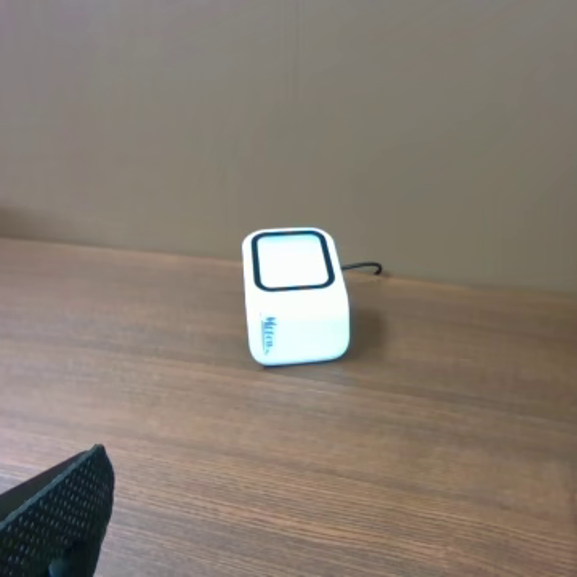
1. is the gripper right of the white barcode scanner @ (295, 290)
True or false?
true
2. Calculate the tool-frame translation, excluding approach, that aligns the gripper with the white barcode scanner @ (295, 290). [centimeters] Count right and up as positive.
[-6.3, -12.5]
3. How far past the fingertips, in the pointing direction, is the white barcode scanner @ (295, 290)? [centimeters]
34.9
